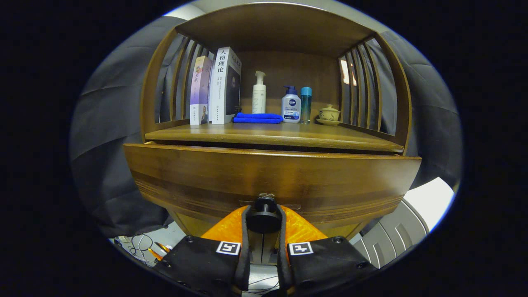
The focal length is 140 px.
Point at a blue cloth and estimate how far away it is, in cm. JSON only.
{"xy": [244, 116], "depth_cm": 35.1}
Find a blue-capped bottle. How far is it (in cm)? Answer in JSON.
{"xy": [290, 110], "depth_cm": 39.0}
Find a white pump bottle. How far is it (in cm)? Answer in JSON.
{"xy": [259, 88], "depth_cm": 37.4}
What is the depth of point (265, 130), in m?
0.226
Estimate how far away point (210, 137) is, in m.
0.190
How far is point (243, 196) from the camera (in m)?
0.149
